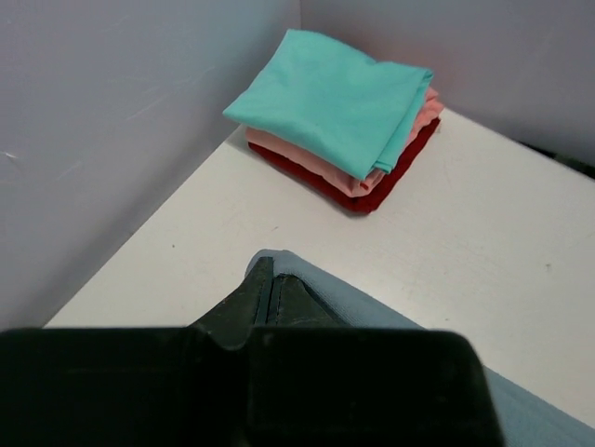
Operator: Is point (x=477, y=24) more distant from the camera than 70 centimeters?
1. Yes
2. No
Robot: 2
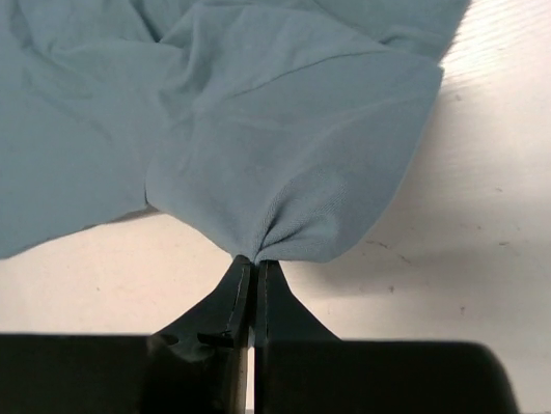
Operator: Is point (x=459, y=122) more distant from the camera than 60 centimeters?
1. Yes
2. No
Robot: 2
